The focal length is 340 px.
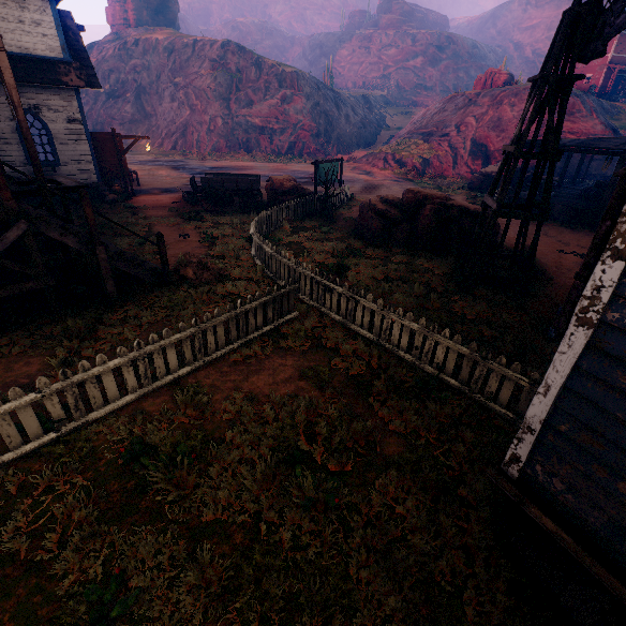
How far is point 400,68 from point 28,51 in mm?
66596

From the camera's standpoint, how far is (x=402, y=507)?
13.6 ft

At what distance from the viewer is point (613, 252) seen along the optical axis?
2328mm

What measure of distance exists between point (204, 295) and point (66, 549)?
226 inches

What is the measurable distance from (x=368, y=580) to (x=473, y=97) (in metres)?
44.8

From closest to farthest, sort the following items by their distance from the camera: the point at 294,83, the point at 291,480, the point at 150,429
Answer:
1. the point at 291,480
2. the point at 150,429
3. the point at 294,83

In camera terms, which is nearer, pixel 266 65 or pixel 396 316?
pixel 396 316

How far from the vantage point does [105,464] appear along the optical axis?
4641 mm

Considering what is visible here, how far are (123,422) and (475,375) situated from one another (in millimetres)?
5734

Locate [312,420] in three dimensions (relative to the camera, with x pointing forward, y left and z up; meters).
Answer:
(5.26, 0.01, -1.66)

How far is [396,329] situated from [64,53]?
60.2 ft

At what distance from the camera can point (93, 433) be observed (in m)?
5.04

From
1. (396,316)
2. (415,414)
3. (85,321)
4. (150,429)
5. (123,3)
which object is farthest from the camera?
(123,3)

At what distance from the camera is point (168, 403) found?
566 cm

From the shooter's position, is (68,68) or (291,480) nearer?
(291,480)

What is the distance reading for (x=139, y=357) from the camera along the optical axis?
5.52m

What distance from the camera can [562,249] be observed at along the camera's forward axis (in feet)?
46.0

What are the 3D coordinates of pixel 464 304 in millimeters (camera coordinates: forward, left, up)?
(9313, -4165, 220)

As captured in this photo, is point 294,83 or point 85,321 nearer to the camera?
point 85,321

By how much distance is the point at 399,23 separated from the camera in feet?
218

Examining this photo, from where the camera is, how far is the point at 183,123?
4234 centimetres

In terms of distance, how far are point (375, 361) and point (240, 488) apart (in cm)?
359

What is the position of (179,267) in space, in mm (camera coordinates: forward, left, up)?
(9479, 3643, 1243)
